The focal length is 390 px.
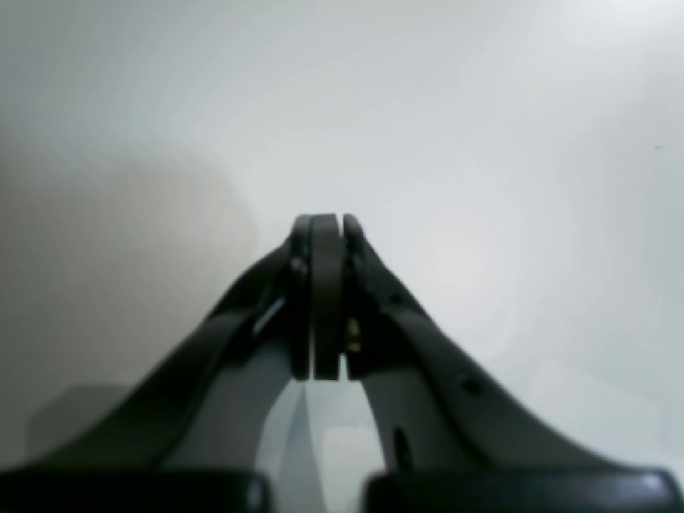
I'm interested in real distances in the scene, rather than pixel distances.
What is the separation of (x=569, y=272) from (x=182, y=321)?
15.1 centimetres

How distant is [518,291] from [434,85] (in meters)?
0.094

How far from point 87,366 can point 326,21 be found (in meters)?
0.180

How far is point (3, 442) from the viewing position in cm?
13.6

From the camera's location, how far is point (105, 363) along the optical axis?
14.3 centimetres

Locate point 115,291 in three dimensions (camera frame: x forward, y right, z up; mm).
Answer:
(150, -91, -14)

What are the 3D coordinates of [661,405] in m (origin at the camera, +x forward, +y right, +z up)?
(0.142, 0.114, -0.053)

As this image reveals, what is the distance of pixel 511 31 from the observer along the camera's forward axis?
177 millimetres

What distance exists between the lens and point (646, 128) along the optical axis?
0.167m

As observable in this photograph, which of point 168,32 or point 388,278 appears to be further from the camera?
point 168,32

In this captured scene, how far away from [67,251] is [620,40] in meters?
0.255

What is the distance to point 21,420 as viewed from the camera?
0.453 ft

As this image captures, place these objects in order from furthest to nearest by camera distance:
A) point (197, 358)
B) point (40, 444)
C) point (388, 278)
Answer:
point (40, 444)
point (388, 278)
point (197, 358)

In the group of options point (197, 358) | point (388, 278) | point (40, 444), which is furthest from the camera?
point (40, 444)

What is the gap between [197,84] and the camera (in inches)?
6.74

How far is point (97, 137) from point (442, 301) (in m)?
0.162

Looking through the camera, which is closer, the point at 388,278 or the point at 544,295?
the point at 388,278

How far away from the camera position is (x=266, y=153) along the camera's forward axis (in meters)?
0.164

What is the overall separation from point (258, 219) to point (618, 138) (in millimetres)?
153

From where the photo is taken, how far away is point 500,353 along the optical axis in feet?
0.478

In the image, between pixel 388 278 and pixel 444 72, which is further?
pixel 444 72

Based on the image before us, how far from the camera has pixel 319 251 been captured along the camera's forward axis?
0.335ft

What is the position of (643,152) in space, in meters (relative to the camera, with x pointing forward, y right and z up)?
(0.164, 0.124, 0.043)
